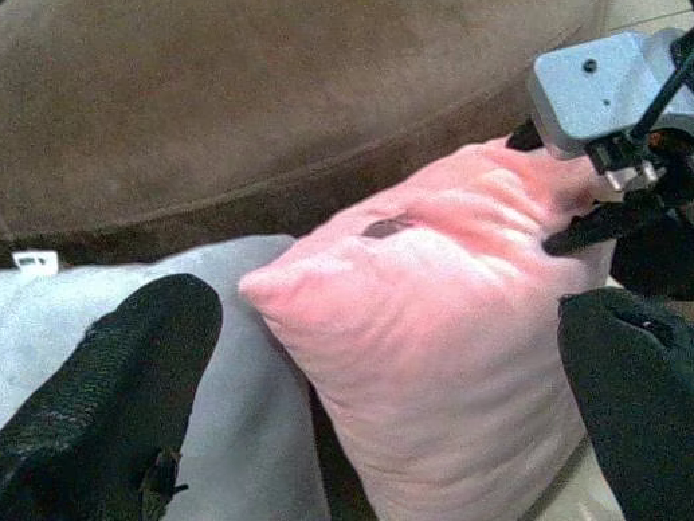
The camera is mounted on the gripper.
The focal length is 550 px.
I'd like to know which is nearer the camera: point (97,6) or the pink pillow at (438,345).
The pink pillow at (438,345)

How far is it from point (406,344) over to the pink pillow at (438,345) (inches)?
~0.8in

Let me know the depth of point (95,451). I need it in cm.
~6.0cm

